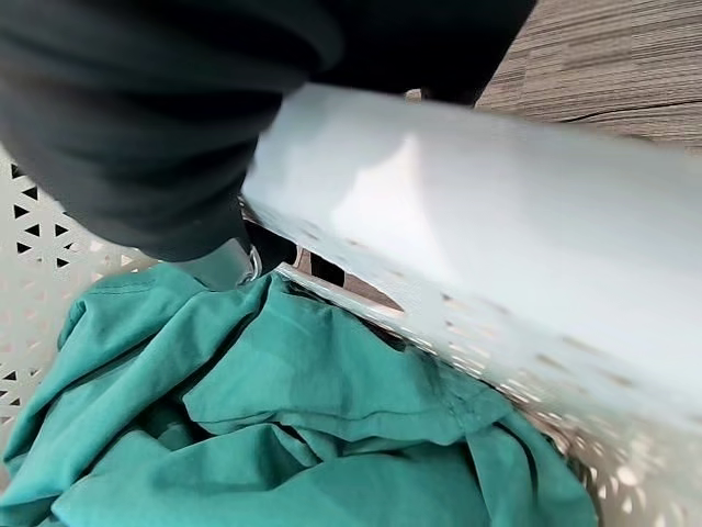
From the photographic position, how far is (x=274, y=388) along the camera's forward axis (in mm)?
131

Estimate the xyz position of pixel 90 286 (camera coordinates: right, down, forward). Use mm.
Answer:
(-126, 3, 179)

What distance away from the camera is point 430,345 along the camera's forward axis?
0.339 feet

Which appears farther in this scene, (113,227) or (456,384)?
(456,384)

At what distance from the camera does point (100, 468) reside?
0.427ft

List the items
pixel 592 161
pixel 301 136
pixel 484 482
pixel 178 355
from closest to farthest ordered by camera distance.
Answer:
1. pixel 592 161
2. pixel 301 136
3. pixel 484 482
4. pixel 178 355

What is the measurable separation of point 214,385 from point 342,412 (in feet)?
0.177

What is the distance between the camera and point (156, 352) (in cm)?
14.9

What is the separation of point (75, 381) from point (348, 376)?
0.121 meters

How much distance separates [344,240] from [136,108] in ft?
0.120

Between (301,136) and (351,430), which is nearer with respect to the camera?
(301,136)

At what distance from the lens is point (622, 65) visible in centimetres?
65.4

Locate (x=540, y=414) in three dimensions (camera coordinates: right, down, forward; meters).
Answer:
(0.070, 0.046, 0.118)

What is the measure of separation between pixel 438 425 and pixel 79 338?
0.157 m

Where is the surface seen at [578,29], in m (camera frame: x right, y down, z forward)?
(0.520, -0.536, 0.731)

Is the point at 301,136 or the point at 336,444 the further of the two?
the point at 336,444

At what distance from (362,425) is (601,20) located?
99.7 centimetres

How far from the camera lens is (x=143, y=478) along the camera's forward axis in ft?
0.389

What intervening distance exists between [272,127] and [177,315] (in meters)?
0.116

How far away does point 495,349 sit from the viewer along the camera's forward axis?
0.236 ft

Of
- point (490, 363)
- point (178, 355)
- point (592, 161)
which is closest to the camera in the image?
point (592, 161)

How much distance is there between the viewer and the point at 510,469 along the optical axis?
4.51 inches

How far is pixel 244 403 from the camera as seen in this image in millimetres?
132
